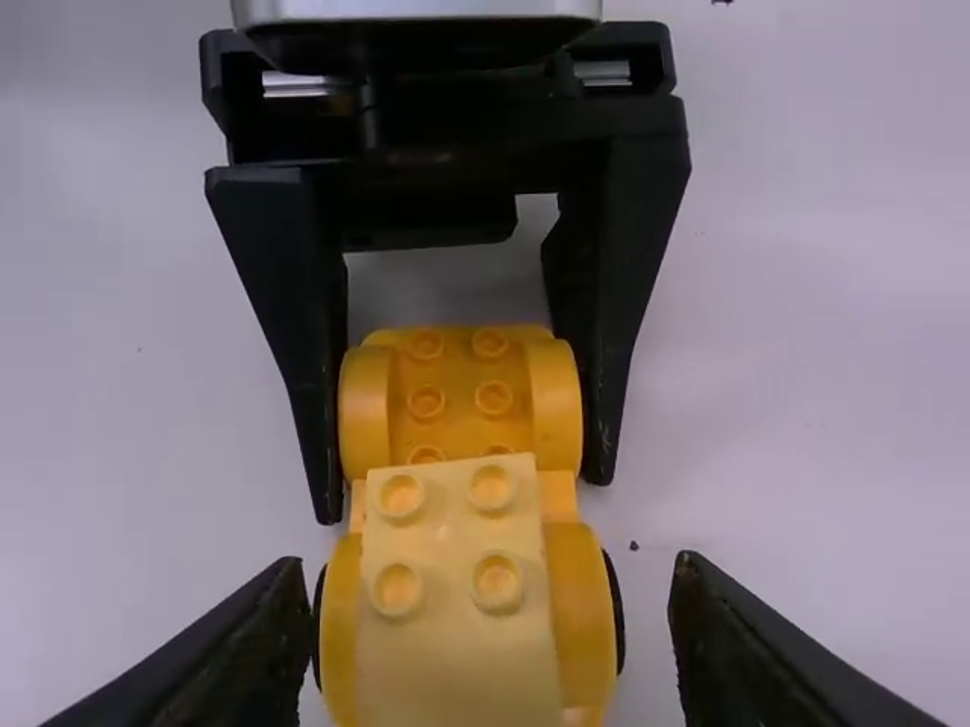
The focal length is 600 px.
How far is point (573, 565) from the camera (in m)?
0.114
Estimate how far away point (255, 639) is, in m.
0.074
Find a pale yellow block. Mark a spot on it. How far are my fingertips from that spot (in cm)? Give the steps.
Where the fingertips would meet: at (491, 588), depth: about 9.5 cm
Pale yellow block: at (456, 650), depth: about 9.8 cm
Forward = object depth - fingertip depth = 9.8 - 9.5 = 0.3 cm
Right of the fingertips: about -0.6 cm
Down from the fingertips: about 1.2 cm
Distance = sqrt(forward^2 + right^2 + down^2) = sqrt(0.3^2 + (-0.6)^2 + 1.2^2) = 1.4 cm
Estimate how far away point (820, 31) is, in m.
0.261
